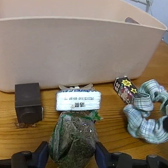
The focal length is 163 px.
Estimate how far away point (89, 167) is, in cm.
17.4
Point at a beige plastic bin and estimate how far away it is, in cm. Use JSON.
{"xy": [67, 52], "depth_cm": 18.6}
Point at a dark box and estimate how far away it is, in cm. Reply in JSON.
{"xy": [28, 103], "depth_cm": 18.1}
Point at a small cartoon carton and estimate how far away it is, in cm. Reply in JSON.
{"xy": [126, 92], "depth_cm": 23.8}
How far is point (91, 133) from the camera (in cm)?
13.8
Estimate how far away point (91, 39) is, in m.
0.179
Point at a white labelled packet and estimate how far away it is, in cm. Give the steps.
Position in the image: (78, 100)
Opposite edges: (55, 100), (101, 98)
Size in pixels = √((101 - 55)² + (100 - 98)²) = 46 px
Actual size ≈ 4.5 cm
Distance from the camera = focal length × actual size / size in pixels = 163 × 4.5 / 46 = 15.9 cm
